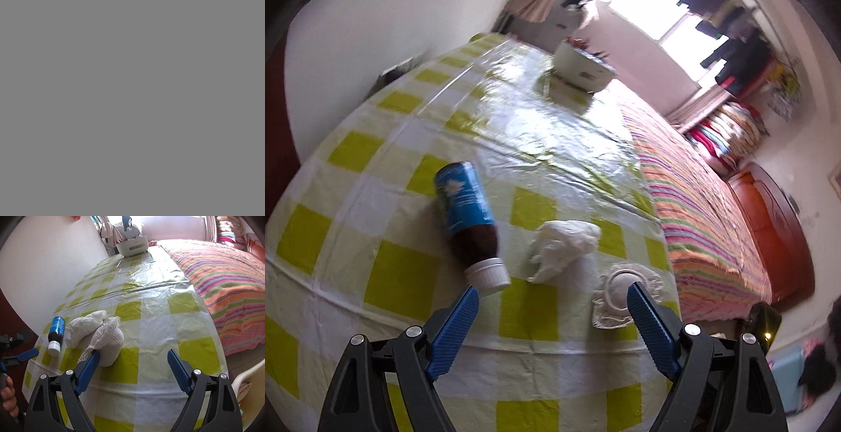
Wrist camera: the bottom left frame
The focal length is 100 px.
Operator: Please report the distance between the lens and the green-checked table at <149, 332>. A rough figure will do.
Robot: Approximately 0.16 meters.
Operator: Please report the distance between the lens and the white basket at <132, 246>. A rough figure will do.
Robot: Approximately 0.49 meters.
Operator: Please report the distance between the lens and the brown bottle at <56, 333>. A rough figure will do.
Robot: Approximately 0.19 meters.
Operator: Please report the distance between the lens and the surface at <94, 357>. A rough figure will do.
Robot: Approximately 0.10 meters.
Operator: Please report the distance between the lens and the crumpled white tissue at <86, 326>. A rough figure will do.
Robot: Approximately 0.17 meters.
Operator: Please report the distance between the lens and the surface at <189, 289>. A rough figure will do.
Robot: Approximately 0.20 meters.
